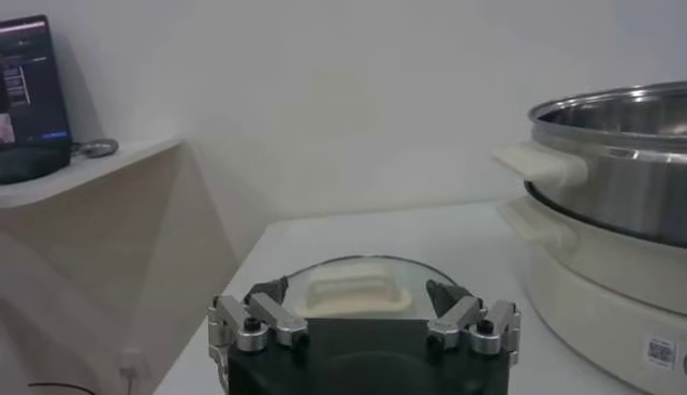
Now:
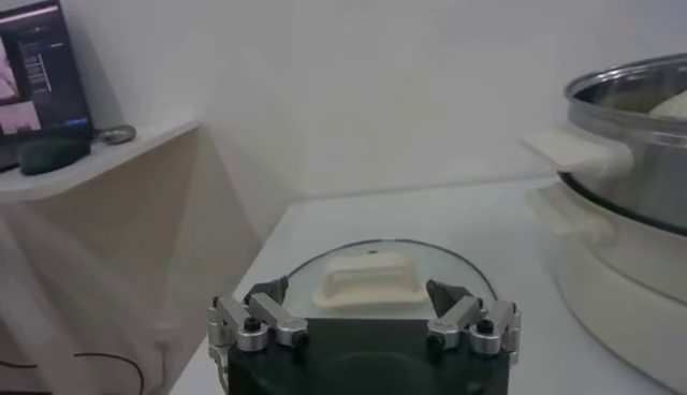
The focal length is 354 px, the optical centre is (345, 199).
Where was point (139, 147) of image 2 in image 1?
[122, 160]
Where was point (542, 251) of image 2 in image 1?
[513, 265]
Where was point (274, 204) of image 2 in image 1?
[254, 223]
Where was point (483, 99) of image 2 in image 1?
[457, 125]
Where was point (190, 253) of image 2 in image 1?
[165, 273]
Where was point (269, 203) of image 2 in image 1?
[250, 221]
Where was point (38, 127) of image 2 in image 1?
[12, 139]
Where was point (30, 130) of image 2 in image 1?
[3, 142]
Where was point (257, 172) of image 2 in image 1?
[238, 190]
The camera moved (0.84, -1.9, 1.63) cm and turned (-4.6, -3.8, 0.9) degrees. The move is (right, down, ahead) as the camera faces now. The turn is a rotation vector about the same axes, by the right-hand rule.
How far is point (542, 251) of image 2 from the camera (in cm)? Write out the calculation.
In image 1: (513, 265)
Lens distortion: small
With the camera's turn undone = (513, 265) rotated by (4.6, 3.8, -0.9) degrees = (541, 235)
Shift in y = 235 - 251 = -16 px
Pixels from centre = 235 - 199 = 36 px
Depth = (focal length · move down - pixels from centre · move ahead) / shift = (354 · (-1.9) - 36 · 1.63) / (-16) = (-672.6 - 58.68) / (-16) = -731.28 / (-16) = 45.7 cm
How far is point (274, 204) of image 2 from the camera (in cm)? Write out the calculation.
In image 1: (254, 223)
Lens distortion: small
With the camera's turn undone = (254, 223) rotated by (4.6, 3.8, -0.9) degrees = (279, 196)
Shift in y = 196 - 204 = -8 px, too small to triangulate
Estimated depth ≈ 77.6 cm
